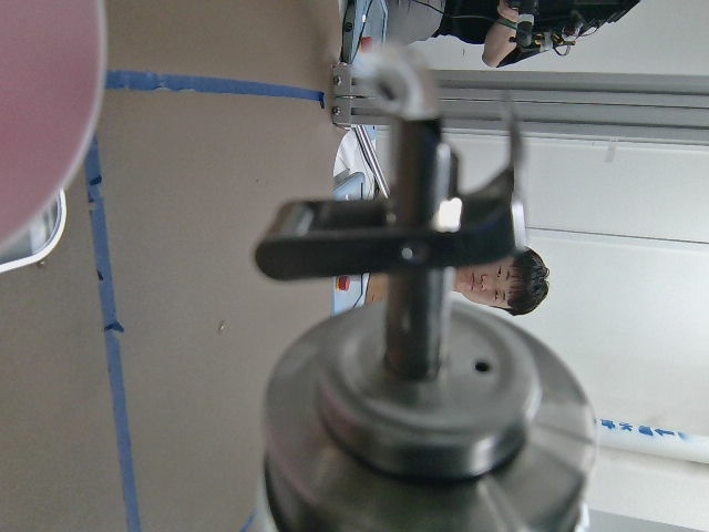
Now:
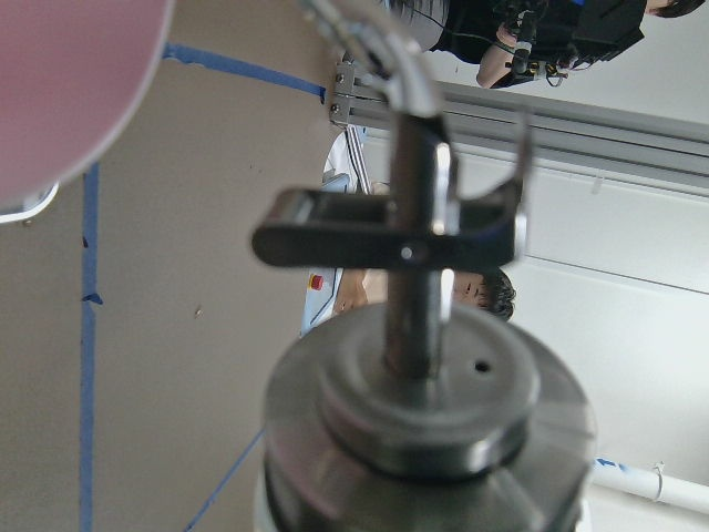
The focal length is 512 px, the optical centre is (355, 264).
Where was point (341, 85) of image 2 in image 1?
[340, 87]
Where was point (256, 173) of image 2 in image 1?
[263, 186]
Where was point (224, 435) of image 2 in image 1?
[264, 443]
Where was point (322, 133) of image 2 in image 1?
[326, 137]
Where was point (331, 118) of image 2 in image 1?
[334, 120]
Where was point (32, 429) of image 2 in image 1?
[72, 456]
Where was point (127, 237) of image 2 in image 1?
[141, 265]
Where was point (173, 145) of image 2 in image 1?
[174, 171]
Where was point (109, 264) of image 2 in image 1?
[126, 292]
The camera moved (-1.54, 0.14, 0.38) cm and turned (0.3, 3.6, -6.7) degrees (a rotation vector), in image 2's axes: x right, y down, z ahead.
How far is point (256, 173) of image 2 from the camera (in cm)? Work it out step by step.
Same point in image 1: (263, 186)
Lens distortion: small
Corrected for the turn = (263, 186) rotated by (-0.3, -3.6, 6.7) degrees = (239, 176)
Disparity in x = 239 - 256 = -17 px
Pixels from centre = 239 - 355 = -116 px
Depth = (focal length * move right - pixels from centre * move ahead) / disparity = (512 * (-1.54) - (-116) * 0.38) / (-17) = (-788.48 - (-44.08)) / (-17) = -744.4 / (-17) = 43.8 cm
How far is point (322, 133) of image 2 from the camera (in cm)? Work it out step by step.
Same point in image 1: (326, 137)
Lens distortion: small
Corrected for the turn = (326, 137) rotated by (-0.3, -3.6, 6.7) degrees = (309, 135)
Disparity in x = 309 - 322 = -13 px
Pixels from centre = 309 - 355 = -46 px
Depth = (focal length * move right - pixels from centre * move ahead) / disparity = (512 * (-1.54) - (-46) * 0.38) / (-13) = (-788.48 - (-17.48)) / (-13) = -771 / (-13) = 59.3 cm
